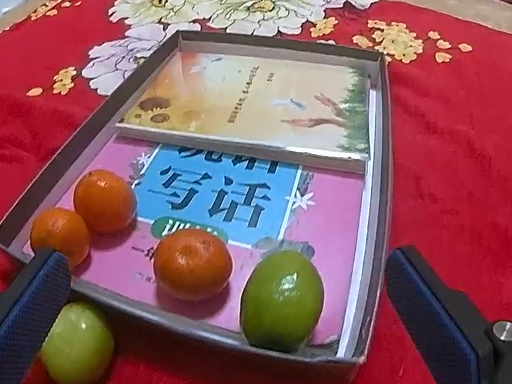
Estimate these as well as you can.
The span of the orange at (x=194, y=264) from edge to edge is 41 millimetres.
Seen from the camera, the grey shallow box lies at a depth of 207 millimetres.
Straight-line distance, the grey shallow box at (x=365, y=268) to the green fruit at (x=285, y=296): 71 millimetres.
